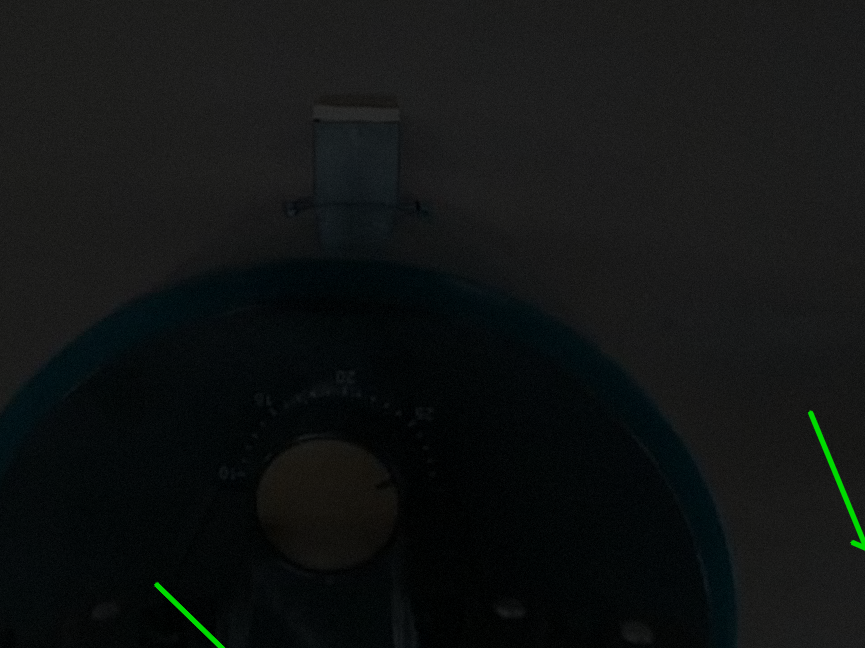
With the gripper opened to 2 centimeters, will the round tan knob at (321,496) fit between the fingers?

no

